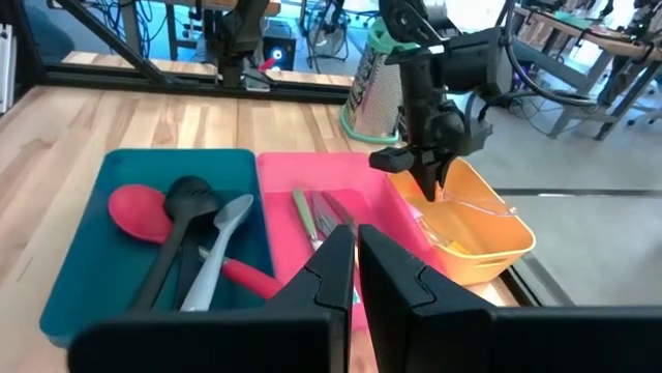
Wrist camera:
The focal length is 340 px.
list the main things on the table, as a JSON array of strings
["teal bin", "pink bin", "orange bin", "spoons and other utensils", "metal box grater"]
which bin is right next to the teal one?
the pink bin
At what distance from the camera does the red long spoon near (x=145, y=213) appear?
That's 16.1 inches.
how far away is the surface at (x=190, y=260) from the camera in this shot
Around 13.3 inches.
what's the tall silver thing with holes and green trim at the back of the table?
It looks like a metal box grater.
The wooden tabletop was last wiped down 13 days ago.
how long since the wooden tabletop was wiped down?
It was last wiped down 13 days ago.
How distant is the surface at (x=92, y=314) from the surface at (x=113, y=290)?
I'd say 1.1 inches.
